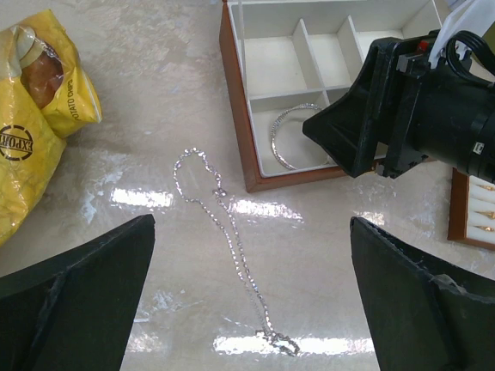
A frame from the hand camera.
From the look of it, the brown wooden box at (457, 205) is 14 inches from the camera.
In the pointing direction, the distance still to close between the jaws and the wooden jewelry box at (299, 29) is 10 inches.
The gap from the gripper tips to the yellow snack bag at (43, 96) is around 8 inches.
To line the gripper up with the brown wooden box at (457, 205), it needs to move 9 inches right.
To bring the tool in line with the wooden jewelry box at (299, 29), nudge it right.
